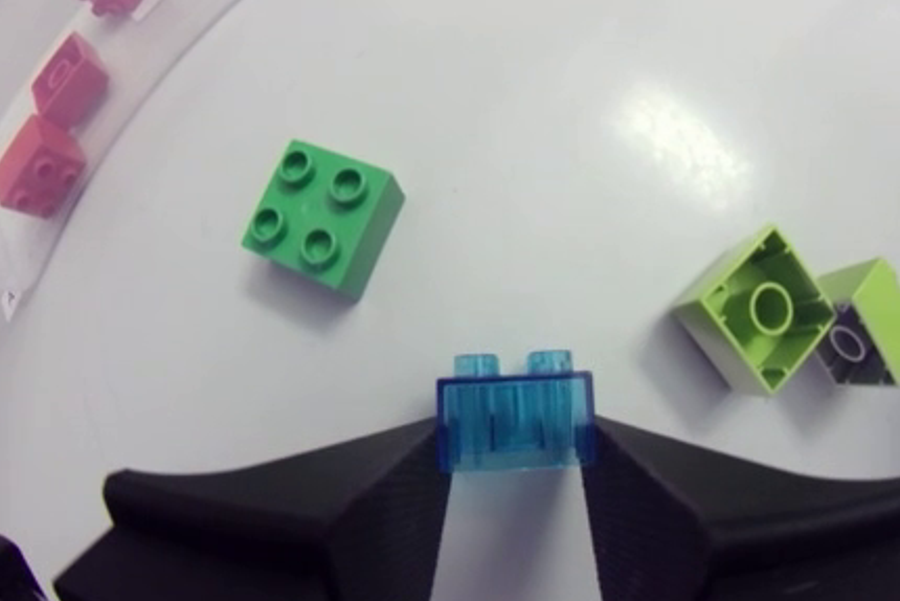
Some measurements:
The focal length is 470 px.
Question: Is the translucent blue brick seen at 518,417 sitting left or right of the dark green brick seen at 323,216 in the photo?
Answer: right

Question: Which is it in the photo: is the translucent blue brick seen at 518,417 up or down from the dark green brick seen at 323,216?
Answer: down

